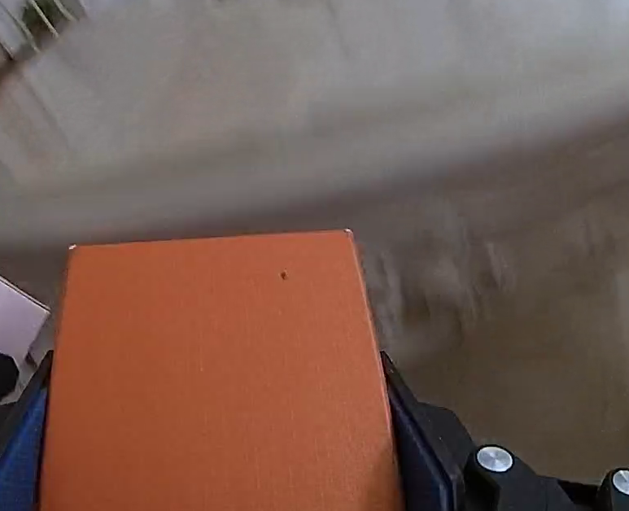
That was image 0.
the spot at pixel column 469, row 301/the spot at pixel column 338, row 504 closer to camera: The spot at pixel column 338, row 504
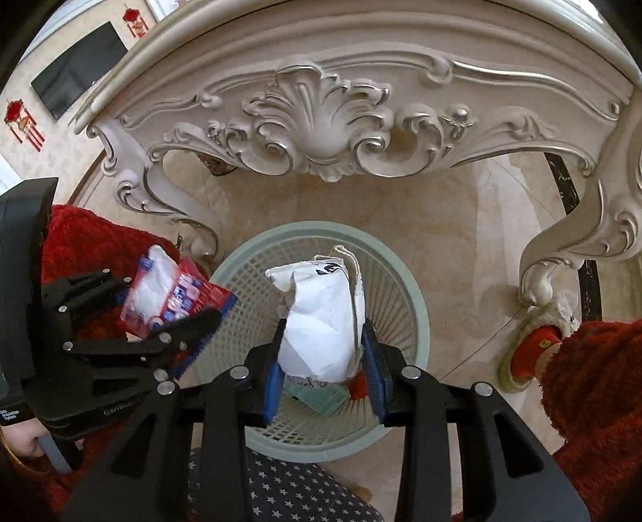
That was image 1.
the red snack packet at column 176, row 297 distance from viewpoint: 0.130 metres
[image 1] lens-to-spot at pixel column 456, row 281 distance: 0.432 metres
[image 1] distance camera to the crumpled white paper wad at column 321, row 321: 0.107 metres
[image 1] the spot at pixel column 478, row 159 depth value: 0.176 metres
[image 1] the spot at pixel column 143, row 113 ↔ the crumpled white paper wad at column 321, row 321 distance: 0.325 metres
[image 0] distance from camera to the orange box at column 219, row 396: 0.091 metres
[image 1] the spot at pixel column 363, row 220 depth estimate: 0.536 metres
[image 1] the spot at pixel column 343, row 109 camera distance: 0.163 metres
